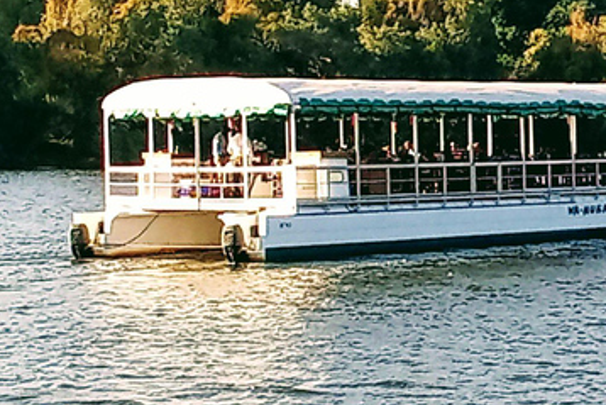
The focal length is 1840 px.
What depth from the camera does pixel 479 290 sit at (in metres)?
31.6

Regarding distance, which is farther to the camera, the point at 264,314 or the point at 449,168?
the point at 449,168

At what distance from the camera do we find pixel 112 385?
70.6ft

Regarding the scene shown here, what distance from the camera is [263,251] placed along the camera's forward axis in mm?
34981

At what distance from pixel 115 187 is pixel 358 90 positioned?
17.8ft

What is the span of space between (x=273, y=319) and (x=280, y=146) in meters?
52.1

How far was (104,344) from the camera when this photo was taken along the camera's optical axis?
25.2 meters

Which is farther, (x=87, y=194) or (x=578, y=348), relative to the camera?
(x=87, y=194)

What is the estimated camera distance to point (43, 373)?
22.6m

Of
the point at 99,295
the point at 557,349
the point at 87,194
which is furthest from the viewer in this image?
the point at 87,194

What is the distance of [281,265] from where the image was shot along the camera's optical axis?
35187 millimetres

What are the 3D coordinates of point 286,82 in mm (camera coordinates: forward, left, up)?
(36883, 321, 2409)

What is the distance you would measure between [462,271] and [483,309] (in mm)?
6020

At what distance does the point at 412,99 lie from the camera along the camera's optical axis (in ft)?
126

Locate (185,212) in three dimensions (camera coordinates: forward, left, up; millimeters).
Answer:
(38283, 2448, -212)

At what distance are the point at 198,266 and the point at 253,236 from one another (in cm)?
176

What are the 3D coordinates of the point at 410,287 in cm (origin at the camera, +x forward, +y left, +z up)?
(3207, -188, -148)

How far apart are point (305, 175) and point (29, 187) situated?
4290 cm

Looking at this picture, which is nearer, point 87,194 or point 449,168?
point 449,168

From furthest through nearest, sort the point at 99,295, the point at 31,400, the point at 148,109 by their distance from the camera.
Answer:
1. the point at 148,109
2. the point at 99,295
3. the point at 31,400

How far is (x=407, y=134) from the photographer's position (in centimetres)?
7081

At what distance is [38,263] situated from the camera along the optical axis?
38640 mm

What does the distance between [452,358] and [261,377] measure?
2831 mm
